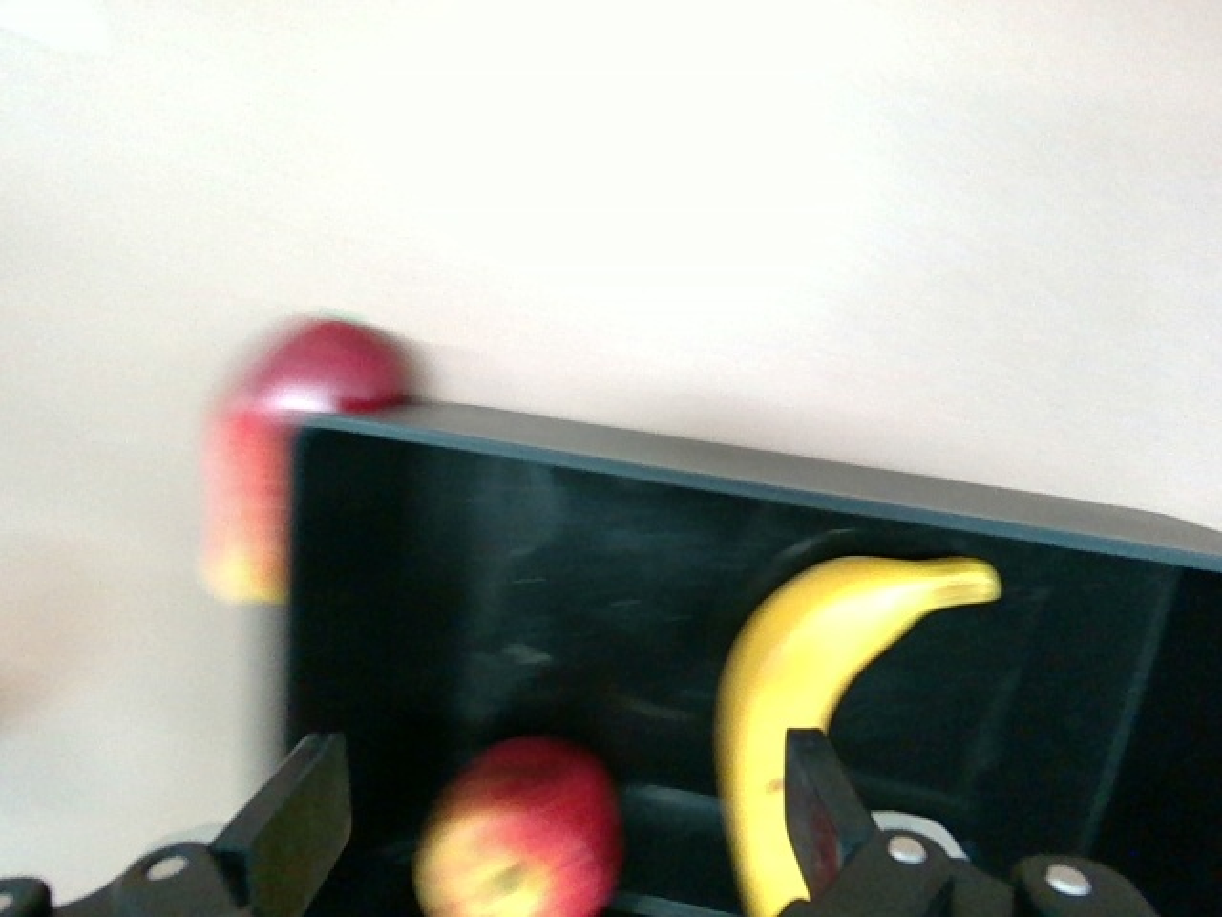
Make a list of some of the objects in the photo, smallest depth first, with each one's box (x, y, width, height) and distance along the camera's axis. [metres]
- red apple: [202, 319, 205, 285], 0.264 m
- yellow banana: [716, 556, 285, 361], 0.279 m
- red apple: [414, 737, 208, 180], 0.283 m
- black tray: [284, 405, 938, 512], 0.328 m

